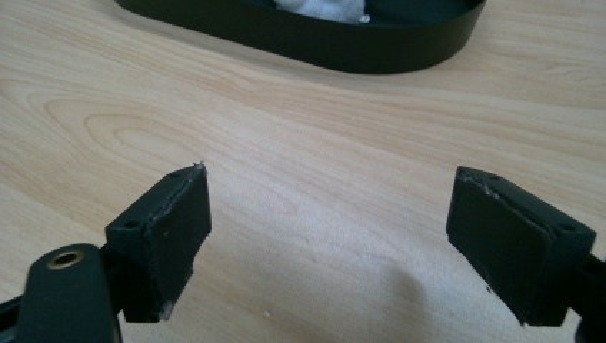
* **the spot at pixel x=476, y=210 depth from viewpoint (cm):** 8.4
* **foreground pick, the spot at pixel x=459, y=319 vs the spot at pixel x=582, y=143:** spot at pixel x=459, y=319
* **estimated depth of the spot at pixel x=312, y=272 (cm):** 11.5
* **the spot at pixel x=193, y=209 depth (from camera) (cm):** 8.5
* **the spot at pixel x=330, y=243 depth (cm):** 12.2
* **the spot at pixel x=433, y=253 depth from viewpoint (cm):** 11.9
